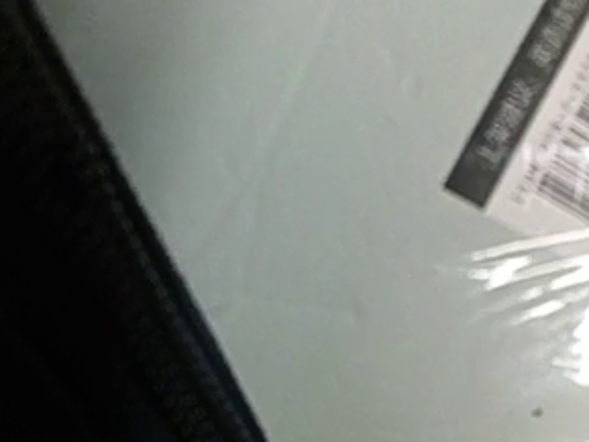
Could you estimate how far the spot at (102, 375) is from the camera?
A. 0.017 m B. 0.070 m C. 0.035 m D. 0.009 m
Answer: B
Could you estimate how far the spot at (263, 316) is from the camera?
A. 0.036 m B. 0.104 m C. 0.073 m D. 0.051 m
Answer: C
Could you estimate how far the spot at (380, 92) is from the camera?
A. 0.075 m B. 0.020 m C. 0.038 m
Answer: A
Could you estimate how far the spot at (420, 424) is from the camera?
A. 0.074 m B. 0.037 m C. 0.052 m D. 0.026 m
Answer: A
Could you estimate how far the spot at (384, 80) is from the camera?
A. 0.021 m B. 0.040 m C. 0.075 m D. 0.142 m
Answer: C
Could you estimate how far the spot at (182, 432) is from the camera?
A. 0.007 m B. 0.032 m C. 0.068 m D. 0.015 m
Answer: C
